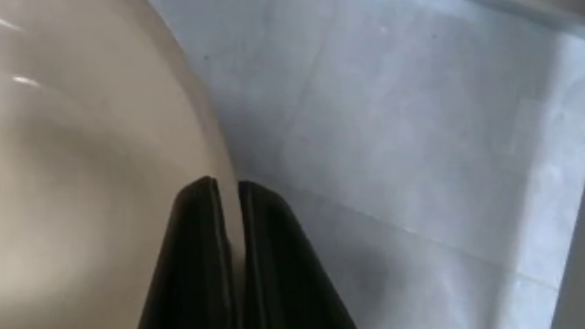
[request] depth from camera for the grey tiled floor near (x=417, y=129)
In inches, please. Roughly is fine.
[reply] 28 inches.
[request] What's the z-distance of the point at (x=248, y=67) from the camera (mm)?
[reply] 688 millimeters.
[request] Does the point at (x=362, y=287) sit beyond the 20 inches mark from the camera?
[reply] Yes.
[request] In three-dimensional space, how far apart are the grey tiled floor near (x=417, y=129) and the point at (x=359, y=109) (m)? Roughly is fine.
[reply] 0.07 meters.
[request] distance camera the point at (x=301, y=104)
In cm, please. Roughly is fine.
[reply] 69 centimeters.
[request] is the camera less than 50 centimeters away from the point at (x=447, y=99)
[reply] No.
